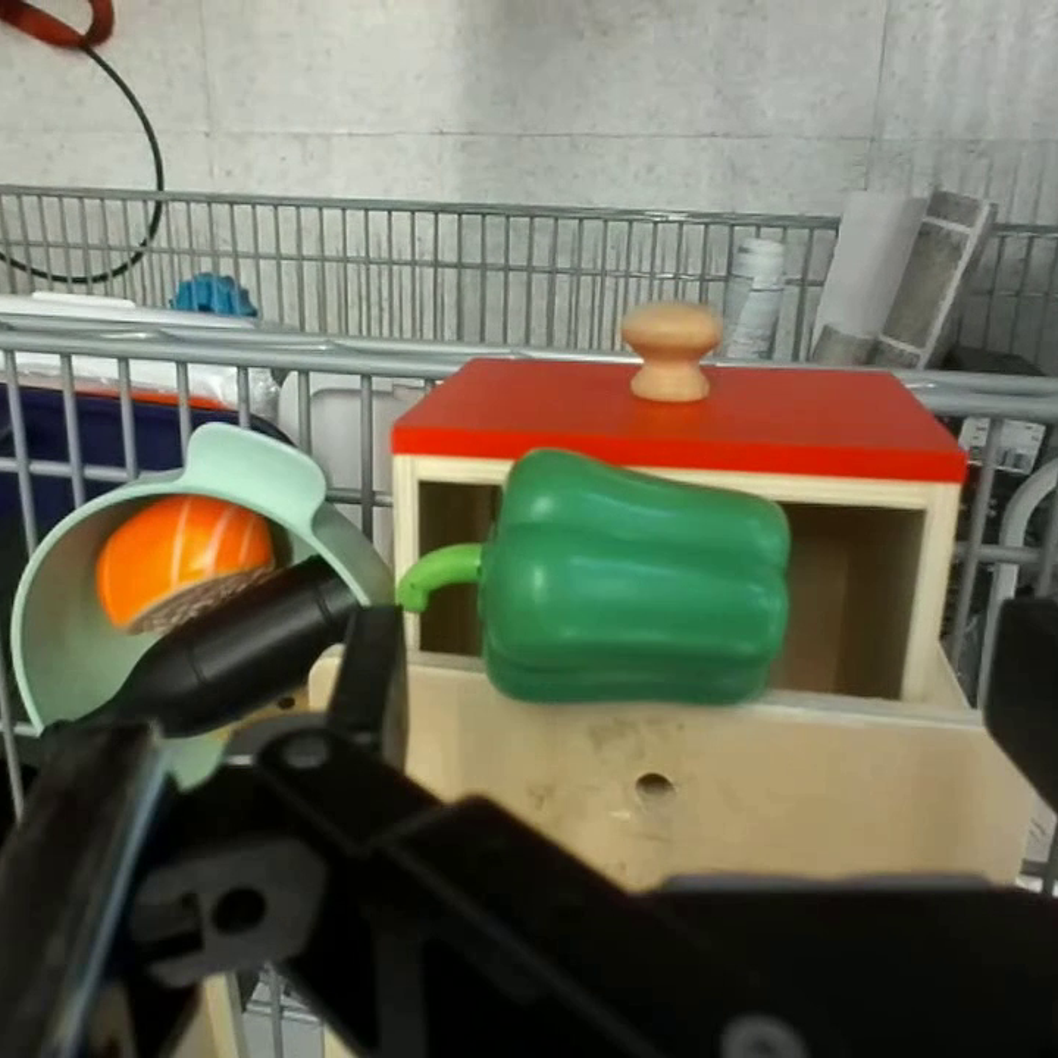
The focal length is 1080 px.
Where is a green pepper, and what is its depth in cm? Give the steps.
Pixel: (625, 567)
Endpoints: (436, 549), (783, 632)
Span in pixels = √((783 - 436)² + (632 - 549)²) = 357 px
Physical span ≈ 6.7 cm
Distance from the camera = focal length · physical span / span in pixels = 1080 · 6.7 / 357 = 20.3 cm
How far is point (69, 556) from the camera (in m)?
0.313
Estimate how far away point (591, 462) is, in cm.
20.0
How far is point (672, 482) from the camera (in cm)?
20.1
